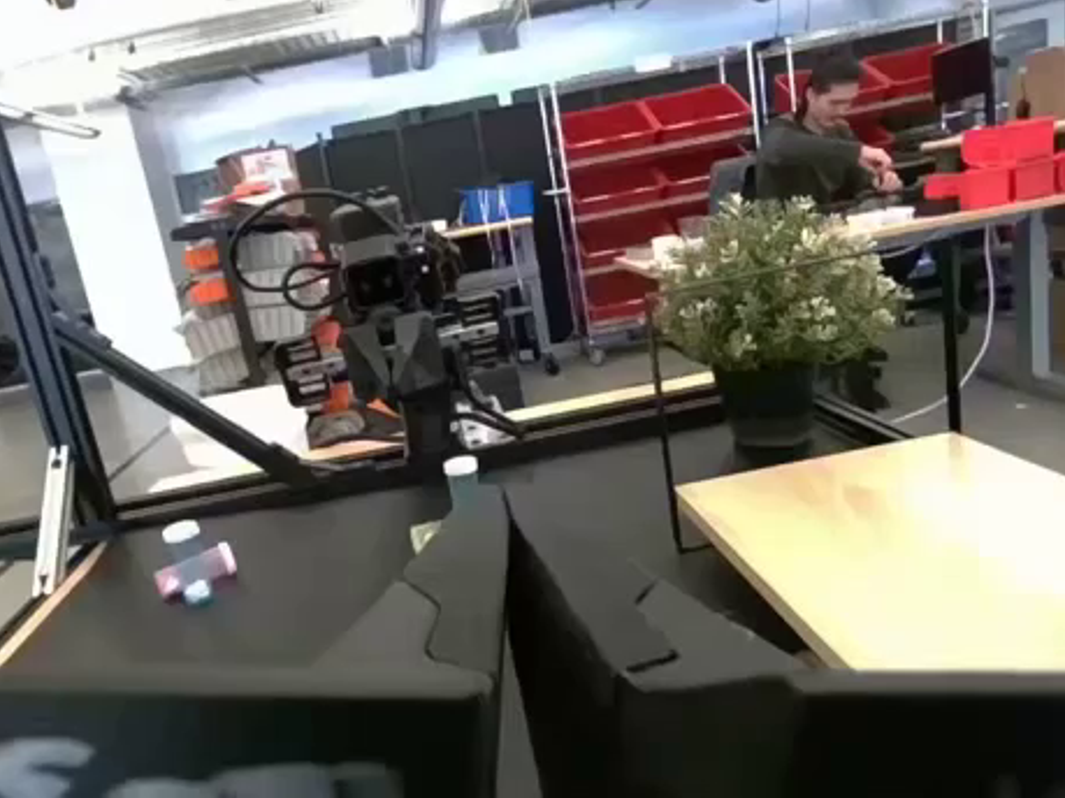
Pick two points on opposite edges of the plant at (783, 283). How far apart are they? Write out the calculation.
True span ≈ 13.5 cm
Opposite edges: (779, 363), (789, 203)
Apparent span = √((789 − 779)² + (363 − 203)²) = 160 px
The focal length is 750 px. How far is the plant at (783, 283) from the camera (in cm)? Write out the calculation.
Depth = focal length × true span / apparent span = 750 × 13.5 / 160 = 63.3 cm
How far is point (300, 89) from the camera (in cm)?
474.8
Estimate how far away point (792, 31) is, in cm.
443.4
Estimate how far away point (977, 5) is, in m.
4.17
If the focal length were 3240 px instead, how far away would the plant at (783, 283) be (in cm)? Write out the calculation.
Depth = focal length × true span / apparent span = 3240 × 13.5 / 160 = 273.4 cm
